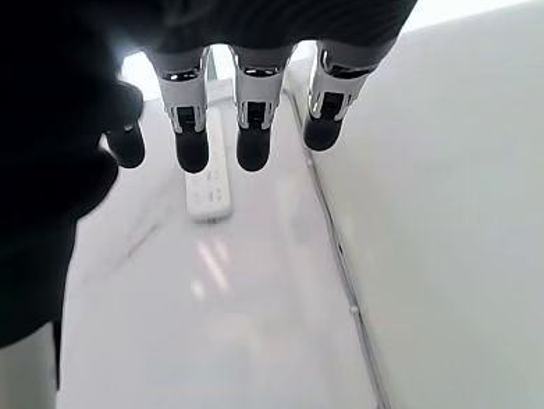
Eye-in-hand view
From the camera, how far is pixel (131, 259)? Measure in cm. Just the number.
64.6
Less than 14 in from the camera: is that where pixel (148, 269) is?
No.
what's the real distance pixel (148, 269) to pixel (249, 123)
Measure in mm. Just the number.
503
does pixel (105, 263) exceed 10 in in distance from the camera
Yes.
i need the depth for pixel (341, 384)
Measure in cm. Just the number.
57.4
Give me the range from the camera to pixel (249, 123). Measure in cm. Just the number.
18.8
